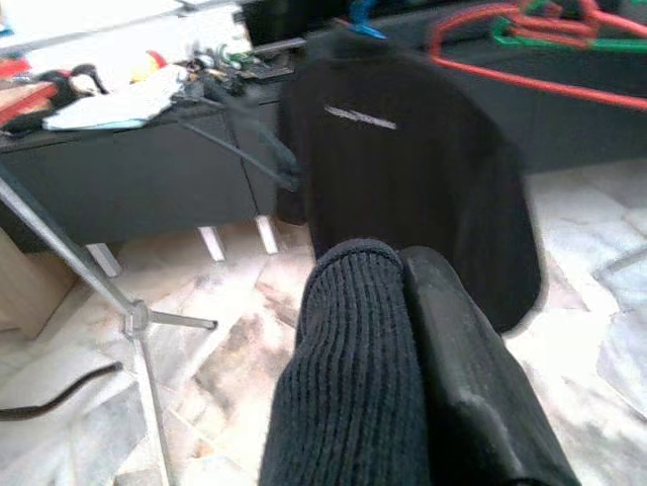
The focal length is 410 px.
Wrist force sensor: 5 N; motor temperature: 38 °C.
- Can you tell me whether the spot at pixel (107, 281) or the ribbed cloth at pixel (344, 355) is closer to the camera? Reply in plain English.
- The ribbed cloth at pixel (344, 355) is in front.
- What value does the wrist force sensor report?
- The wrist force sensor reports 5 N.
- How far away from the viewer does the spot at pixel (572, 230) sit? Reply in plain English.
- Its depth is about 47.9 inches.
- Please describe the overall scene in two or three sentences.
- A dark garment hangs in a room with a marble-patterned floor, with colored hangers visible nearby. Behind it stands a dark cabinet with assorted items on top, and a metal stand is on the left. In the foreground, a ribbed dark covering and a smooth black part extend into the view.
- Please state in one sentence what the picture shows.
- The picture shows a gripper with a ribbed dark covering in front of a hanging garment in a cluttered indoor space.
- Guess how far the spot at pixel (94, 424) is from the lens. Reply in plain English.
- It's 38.4 inches away.
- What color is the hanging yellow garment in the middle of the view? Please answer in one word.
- Black
